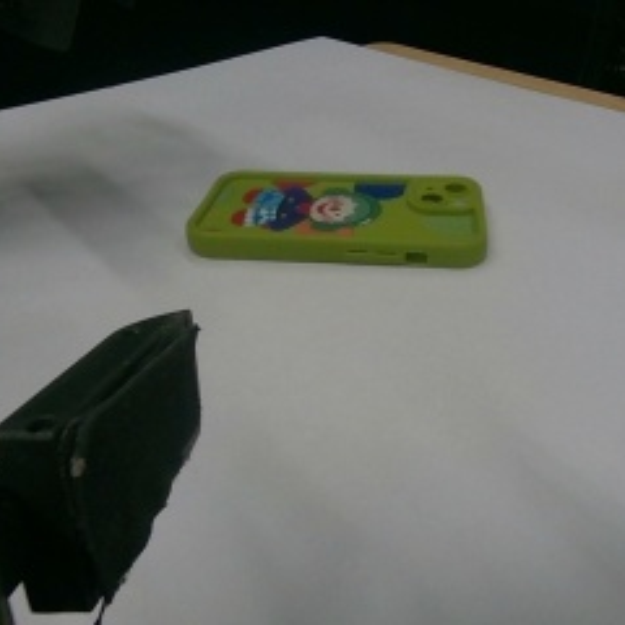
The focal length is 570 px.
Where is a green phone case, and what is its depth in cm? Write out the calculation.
Location: (272, 214)
Edges: (194, 215), (483, 222)
Apparent size = sqrt((483 - 194)**2 + (222 - 215)**2) = 289 px
True size ~ 14.8 cm
Distance = focal length * true size / apparent size = 570 * 14.8 / 289 = 29.2 cm
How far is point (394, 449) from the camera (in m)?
0.190
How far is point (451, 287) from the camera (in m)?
0.260
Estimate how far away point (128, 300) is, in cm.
25.8
